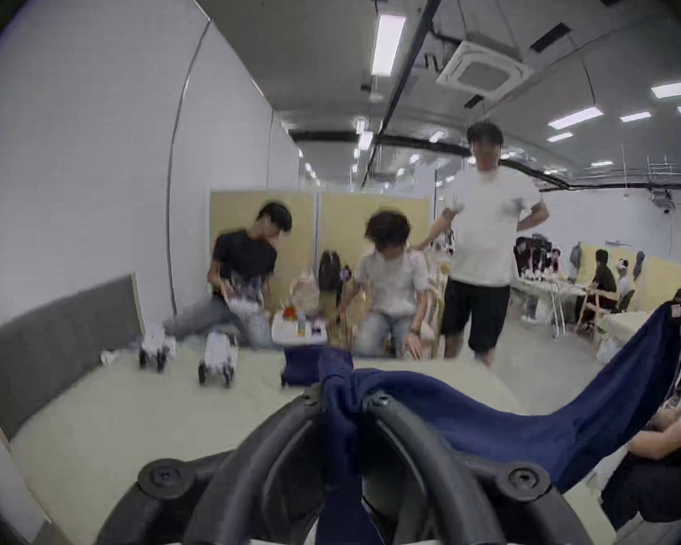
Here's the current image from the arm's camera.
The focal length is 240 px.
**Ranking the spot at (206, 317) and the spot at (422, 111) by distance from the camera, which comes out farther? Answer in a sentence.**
The spot at (422, 111) is more distant.

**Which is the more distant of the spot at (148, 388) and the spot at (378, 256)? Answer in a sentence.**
The spot at (378, 256) is the farther one.

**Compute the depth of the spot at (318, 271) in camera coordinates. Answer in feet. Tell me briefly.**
6.7 feet from the camera.

